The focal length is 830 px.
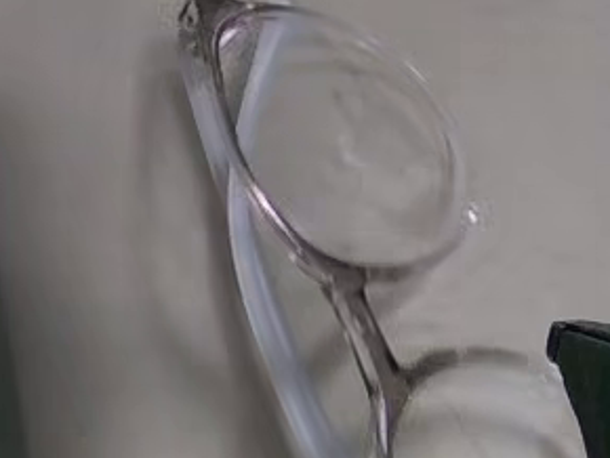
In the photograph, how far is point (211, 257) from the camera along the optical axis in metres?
0.140

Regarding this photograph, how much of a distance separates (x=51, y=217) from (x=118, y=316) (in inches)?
0.83

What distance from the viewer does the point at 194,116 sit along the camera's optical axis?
0.146 meters

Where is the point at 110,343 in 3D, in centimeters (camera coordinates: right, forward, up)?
(-3.3, 13.7, -1.9)

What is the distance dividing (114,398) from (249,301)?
1.09 inches

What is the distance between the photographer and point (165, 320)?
0.138 metres

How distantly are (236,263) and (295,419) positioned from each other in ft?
0.089

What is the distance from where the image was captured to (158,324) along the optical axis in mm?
138

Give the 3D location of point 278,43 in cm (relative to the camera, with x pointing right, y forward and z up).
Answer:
(-0.5, 15.1, 3.3)

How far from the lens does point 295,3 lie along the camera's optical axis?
15.3cm

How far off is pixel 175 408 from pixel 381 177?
0.173ft

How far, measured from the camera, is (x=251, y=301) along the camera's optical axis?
13.7 cm

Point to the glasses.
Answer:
(358,286)

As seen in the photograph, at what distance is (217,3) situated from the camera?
15.1cm

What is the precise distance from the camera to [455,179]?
0.482 feet
